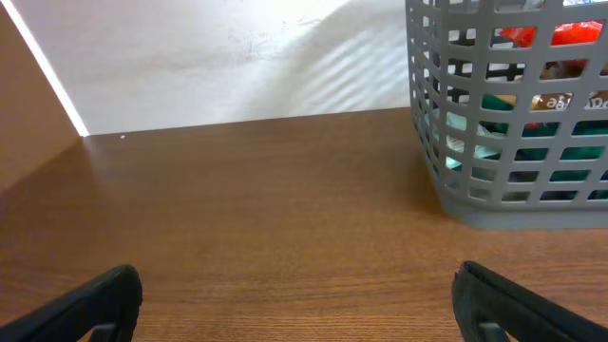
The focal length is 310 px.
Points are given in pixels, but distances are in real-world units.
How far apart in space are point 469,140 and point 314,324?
0.655ft

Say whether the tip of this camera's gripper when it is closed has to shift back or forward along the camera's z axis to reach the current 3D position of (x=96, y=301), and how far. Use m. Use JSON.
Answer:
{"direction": "back", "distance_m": 0.021}

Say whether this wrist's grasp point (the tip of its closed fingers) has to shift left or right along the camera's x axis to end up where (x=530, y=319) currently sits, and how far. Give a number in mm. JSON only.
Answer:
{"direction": "right", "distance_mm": 48}

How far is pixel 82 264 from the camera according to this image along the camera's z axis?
343mm

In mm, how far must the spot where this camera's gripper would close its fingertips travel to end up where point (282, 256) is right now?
230

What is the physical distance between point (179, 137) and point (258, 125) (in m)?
0.162

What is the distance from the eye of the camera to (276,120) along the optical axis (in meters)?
0.624

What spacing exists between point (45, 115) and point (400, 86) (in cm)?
69.5

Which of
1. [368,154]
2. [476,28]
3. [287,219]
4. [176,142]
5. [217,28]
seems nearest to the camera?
[476,28]

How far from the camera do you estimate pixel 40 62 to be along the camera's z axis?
59.8 cm

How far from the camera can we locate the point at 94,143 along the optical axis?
25.38 inches

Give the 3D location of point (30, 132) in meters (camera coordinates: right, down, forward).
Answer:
(-0.516, -0.073, 0.572)

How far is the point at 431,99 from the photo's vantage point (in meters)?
0.297

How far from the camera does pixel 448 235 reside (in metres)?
0.313

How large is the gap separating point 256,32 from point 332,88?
0.170 meters

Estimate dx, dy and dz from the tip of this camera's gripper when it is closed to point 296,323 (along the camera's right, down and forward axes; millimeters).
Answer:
(-7, 92, 159)

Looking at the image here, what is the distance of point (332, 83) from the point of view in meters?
0.584

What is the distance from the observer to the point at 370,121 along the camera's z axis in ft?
1.850

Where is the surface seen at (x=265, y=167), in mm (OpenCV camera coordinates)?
(-62, -6, 472)

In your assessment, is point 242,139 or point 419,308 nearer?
point 419,308

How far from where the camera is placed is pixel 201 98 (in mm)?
623

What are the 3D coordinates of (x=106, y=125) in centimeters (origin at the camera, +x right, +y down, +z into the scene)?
(-44.0, -10.1, 67.7)

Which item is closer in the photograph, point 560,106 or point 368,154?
point 560,106

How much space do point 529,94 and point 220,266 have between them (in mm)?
304

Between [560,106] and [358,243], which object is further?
[358,243]

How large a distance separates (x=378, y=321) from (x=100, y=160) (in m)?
0.569

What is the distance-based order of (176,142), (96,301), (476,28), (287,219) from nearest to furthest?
(96,301)
(476,28)
(287,219)
(176,142)
